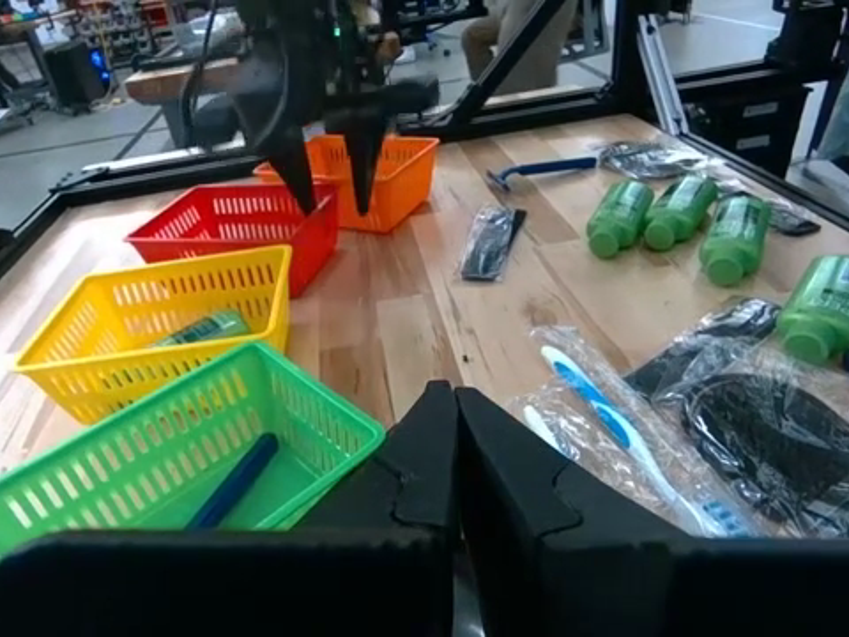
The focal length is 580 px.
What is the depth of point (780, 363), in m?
0.32
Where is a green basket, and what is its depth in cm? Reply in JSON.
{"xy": [131, 476], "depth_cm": 31.3}
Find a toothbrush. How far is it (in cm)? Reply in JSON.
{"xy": [708, 519], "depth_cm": 26.2}
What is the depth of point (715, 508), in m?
0.27
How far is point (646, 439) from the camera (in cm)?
31.2
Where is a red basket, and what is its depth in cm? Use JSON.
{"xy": [221, 218], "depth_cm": 62.8}
